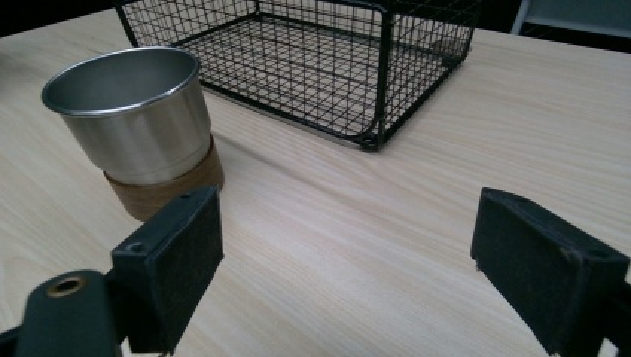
What is the depth value of point (176, 24)? Answer: 49.1 cm.
Tell me how far into the scene the cup sits, measured from the camera. Answer "missing" if you can't see it. Answer: 15.6 cm.
depth of point (165, 40) Answer: 44.7 cm.
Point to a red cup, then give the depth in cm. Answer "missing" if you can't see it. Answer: missing
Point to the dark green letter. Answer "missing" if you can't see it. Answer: missing
